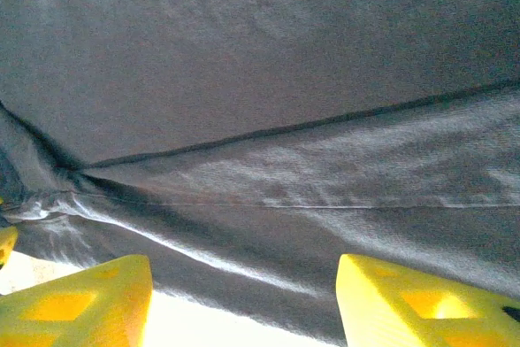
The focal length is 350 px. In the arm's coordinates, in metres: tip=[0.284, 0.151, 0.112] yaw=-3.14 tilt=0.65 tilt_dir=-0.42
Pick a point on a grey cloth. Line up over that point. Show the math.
Grey cloth: pixel (241, 107)
Going straight down, the gripper lands at: (357, 176)
Offset right in the picture ~ -0.069 m
Offset up in the picture ~ 0.031 m
Picture right, in the arm's axes = (cos(yaw), sin(yaw)) = (cos(-3.14), sin(-3.14)) = (-1.000, -0.002)
Picture up, in the arm's axes = (-sin(yaw), cos(yaw)) = (0.002, -1.000)
Move = offset right * picture right + offset up * picture up = -0.069 * (-1.000, -0.002) + 0.031 * (0.002, -1.000) = (0.069, -0.031) m
New position = tip + move = (0.284, 0.151) + (0.069, -0.031) = (0.353, 0.120) m
Distance to move = sqrt(0.069**2 + (-0.031)**2) = 0.076 m
Lined up before moving (within 0.02 m)? 0.076 >= 0.02, so no
